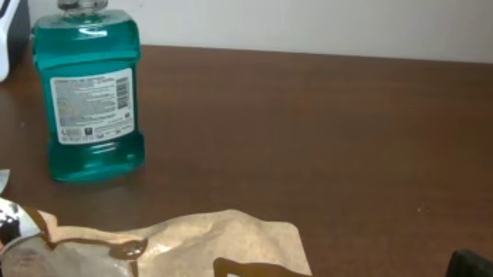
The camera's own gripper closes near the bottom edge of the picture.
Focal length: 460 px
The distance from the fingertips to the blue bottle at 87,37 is 9.9 inches.
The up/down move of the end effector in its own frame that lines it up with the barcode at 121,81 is 2.3 inches down.
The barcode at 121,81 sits 10.4 inches from the gripper's fingertips.
